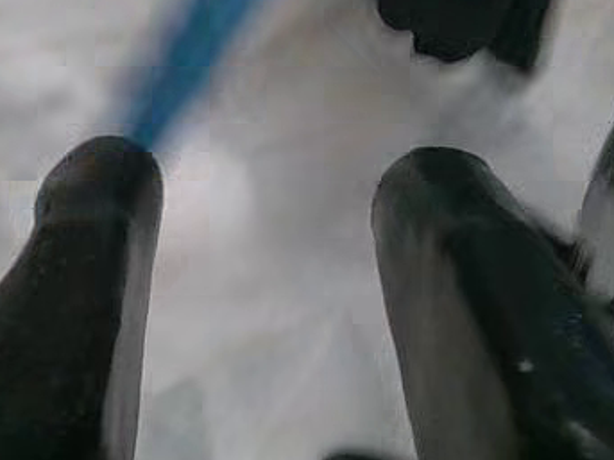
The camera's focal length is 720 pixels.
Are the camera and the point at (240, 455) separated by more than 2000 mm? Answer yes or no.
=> No
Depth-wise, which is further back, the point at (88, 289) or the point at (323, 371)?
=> The point at (323, 371)
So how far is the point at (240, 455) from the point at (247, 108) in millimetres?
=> 363 mm
